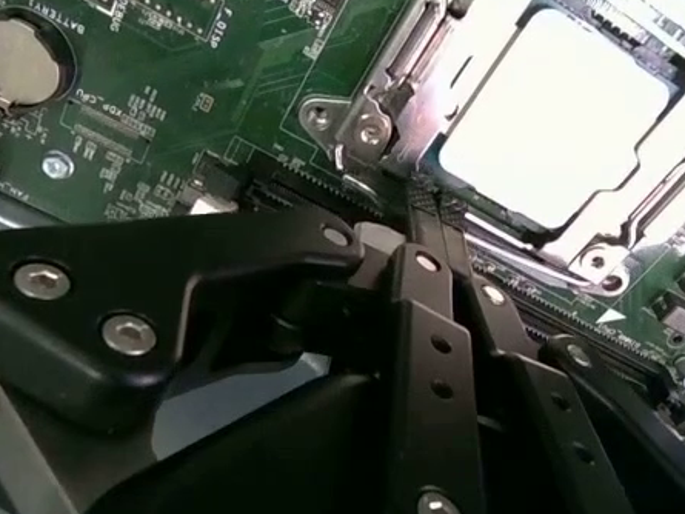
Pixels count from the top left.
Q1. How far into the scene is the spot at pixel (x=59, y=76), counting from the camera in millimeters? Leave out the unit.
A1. 143

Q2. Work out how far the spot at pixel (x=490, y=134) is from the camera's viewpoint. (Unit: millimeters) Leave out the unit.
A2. 141

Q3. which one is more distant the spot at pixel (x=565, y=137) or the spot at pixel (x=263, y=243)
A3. spot at pixel (x=565, y=137)

